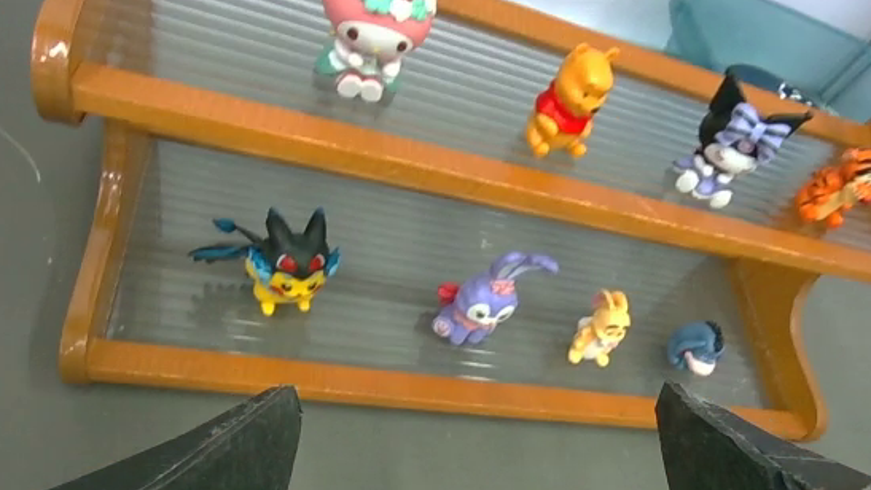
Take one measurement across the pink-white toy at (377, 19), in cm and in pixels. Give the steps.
Physical span: about 4.0 cm
Edges: (326, 16), (431, 23)
Apparent span = sqrt((431 - 326)^2 + (23 - 16)^2) = 105 px
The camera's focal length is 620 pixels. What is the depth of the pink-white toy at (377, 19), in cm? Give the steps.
Depth = focal length * physical span / apparent span = 620 * 4.0 / 105 = 23.6 cm
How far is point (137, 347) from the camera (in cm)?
30.8
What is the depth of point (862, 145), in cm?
43.6
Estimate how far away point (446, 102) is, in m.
0.297
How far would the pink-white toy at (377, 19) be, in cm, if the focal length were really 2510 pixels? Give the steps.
Depth = focal length * physical span / apparent span = 2510 * 4.0 / 105 = 95.6 cm
